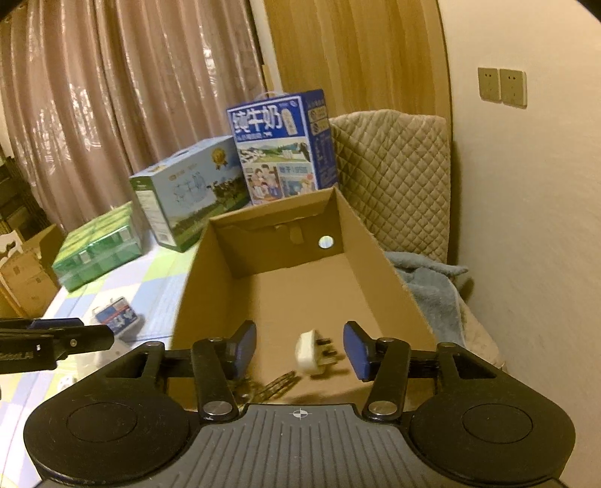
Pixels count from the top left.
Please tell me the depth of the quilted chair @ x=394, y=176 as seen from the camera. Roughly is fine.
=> 72 centimeters
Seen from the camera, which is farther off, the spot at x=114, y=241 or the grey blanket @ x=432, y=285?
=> the grey blanket @ x=432, y=285
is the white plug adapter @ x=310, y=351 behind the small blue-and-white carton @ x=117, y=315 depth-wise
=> no
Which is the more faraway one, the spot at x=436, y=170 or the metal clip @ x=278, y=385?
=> the spot at x=436, y=170
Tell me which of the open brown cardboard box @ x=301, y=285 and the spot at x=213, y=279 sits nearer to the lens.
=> the spot at x=213, y=279
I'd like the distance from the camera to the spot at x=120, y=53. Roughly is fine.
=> 99 centimeters
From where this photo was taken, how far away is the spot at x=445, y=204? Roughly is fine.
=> 76 centimeters
